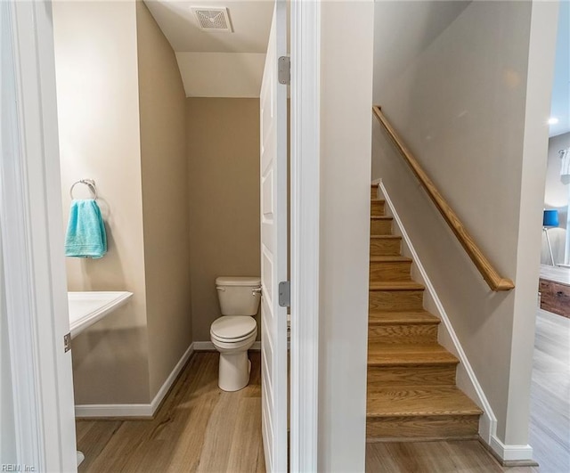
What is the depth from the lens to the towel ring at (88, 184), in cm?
170.2
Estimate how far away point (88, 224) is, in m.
1.640
